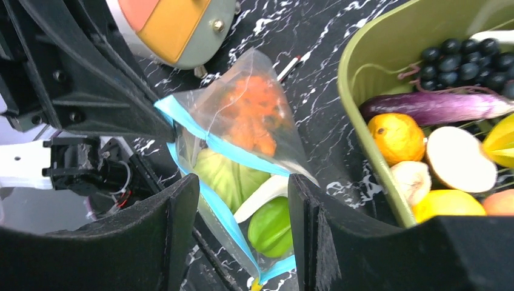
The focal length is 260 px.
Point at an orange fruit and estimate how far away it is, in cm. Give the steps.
Pixel: (397, 136)
Opposite edges: (387, 113), (411, 161)
Apparent size = sqrt((411 - 387)^2 + (161 - 113)^2) = 54 px
Real size: about 5.8 cm
Depth = focal length * real size / apparent size = 260 * 5.8 / 54 = 27.9 cm
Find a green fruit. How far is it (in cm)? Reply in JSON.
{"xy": [270, 227], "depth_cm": 26.7}
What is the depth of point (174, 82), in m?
0.553
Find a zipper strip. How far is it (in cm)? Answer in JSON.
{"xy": [200, 136], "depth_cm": 17.9}
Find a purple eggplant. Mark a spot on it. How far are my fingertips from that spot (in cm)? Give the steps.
Where the fingertips would meet: pixel (242, 178), depth: about 14.9 cm
Purple eggplant: pixel (436, 106), depth: about 30.6 cm
Ahead = object depth - fingertip depth = 30.6 - 14.9 = 15.7 cm
Right of the fingertips: about 21.9 cm
Down from the fingertips: about -6.6 cm
Distance = sqrt(ahead^2 + right^2 + down^2) = sqrt(15.7^2 + 21.9^2 + (-6.6)^2) = 27.7 cm
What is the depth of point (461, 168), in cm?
28.3
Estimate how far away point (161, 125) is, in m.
0.175
